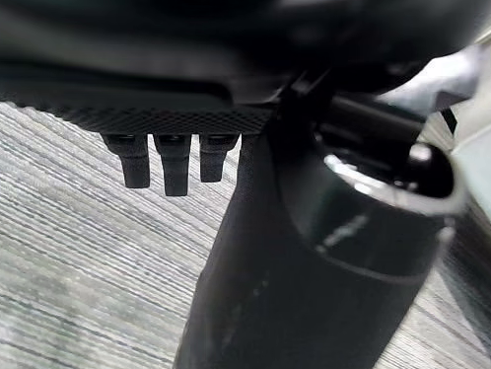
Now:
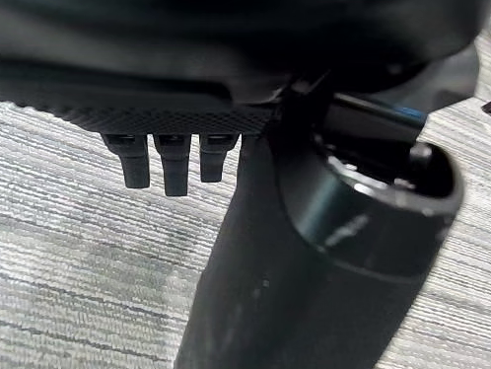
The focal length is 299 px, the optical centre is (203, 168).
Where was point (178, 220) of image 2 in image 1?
[45, 204]
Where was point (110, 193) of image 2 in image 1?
out of view
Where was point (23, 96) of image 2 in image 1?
on the gripper
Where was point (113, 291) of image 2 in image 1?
out of view
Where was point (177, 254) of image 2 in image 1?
[31, 235]
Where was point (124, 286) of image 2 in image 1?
out of view
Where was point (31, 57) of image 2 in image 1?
on the gripper
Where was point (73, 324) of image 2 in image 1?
out of view
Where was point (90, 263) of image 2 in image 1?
out of view
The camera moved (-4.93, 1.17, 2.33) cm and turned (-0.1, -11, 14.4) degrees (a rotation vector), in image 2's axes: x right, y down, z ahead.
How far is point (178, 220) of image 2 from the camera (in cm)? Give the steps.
Same point in image 1: (45, 204)
Lens distortion: small
Without the rotation = (45, 204) rotated by (0.1, 11, -14.4) degrees = (124, 229)
Shift in x = 124 − 178 = -54 px
Pixels from centre = 124 − 203 = -79 px
Depth = (focal length × move right − pixels from centre × move ahead) ÷ shift = (299 × (-4.93) − (-79) × 2.33) ÷ (-54) = (-1474.07 − (-184.07)) ÷ (-54) = -1290 ÷ (-54) = 23.9 cm
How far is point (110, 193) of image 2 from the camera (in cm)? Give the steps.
Same point in image 1: out of view, so can't triangulate
Depth ≈ 23.2 cm
